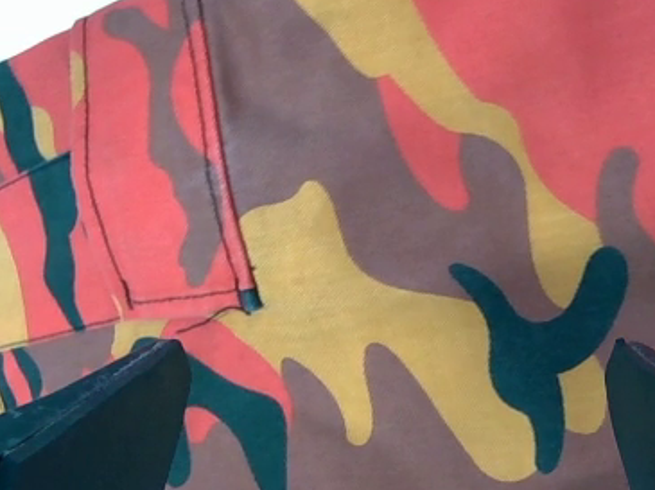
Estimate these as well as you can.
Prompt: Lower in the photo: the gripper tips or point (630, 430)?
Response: point (630, 430)

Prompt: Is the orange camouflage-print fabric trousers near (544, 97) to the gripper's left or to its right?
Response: right

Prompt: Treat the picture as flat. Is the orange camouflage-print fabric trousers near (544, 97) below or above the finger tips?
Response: above

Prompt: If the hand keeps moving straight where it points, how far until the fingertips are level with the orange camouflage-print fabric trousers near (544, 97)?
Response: 0.086 m

